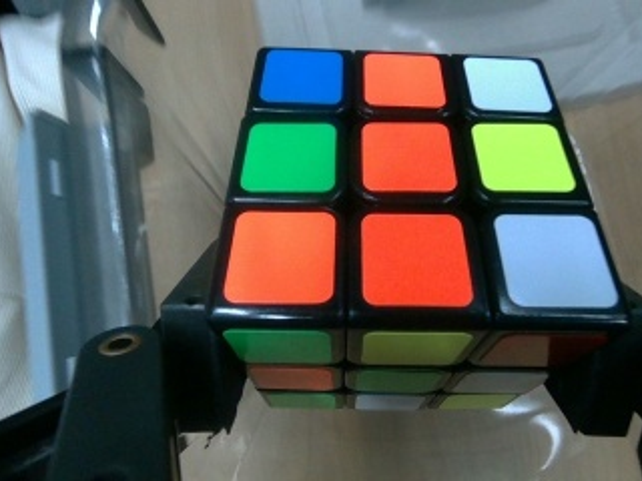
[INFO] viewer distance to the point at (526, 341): 2.6 inches
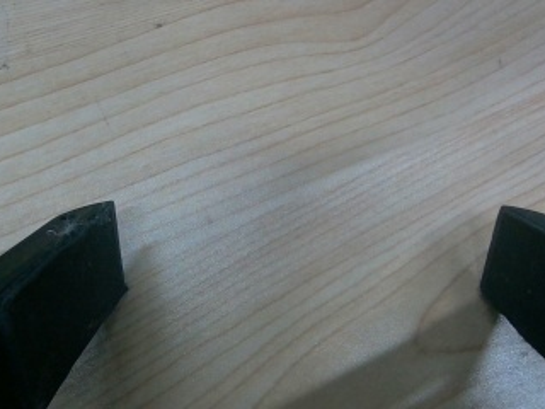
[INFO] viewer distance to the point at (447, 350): 3.6 inches
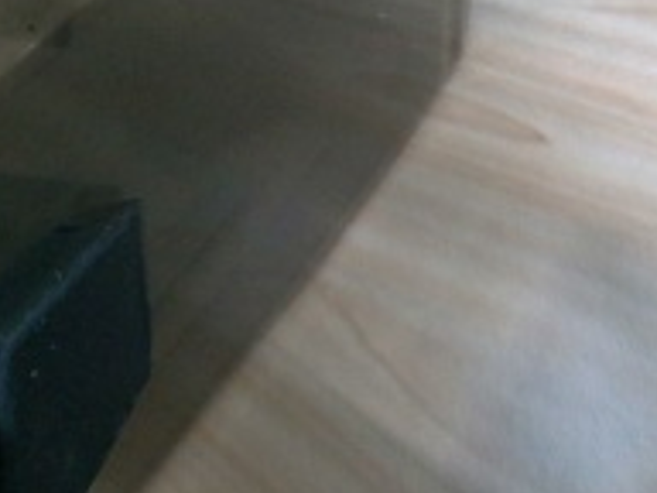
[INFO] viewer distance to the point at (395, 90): 6.6 inches
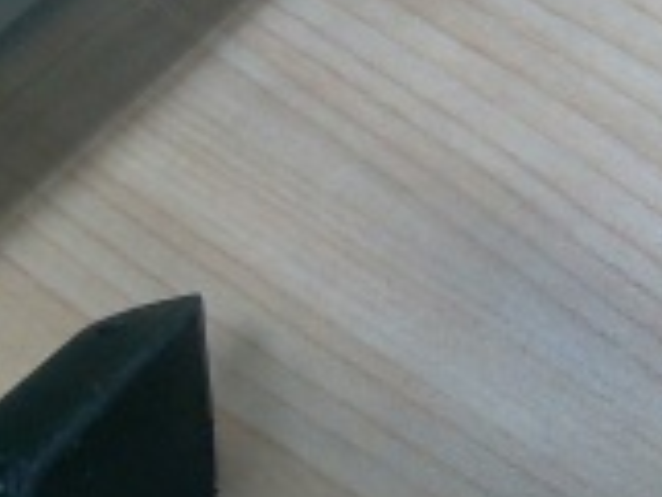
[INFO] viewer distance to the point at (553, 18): 5.3 inches
